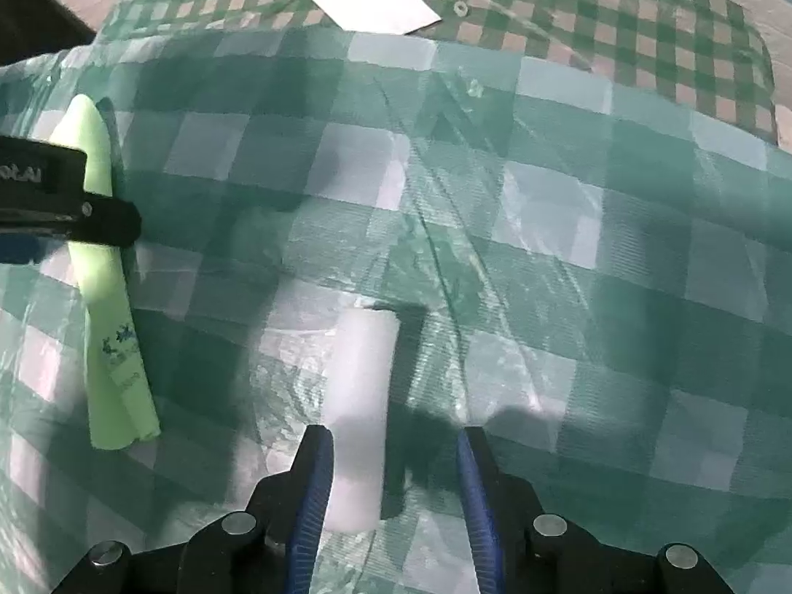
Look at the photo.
Give your best guess for how wide the white foam roll seen at (x=353, y=396) is. [m] A rough figure will do.
Answer:
0.02 m.
the depth at the white foam roll seen at (x=353, y=396), in m? A rough figure will do.
Answer:
0.14 m.
Tell me the distance between the camera and the green checked cloth seen at (x=681, y=331). [m] A rough figure will do.
Answer:
0.13 m.
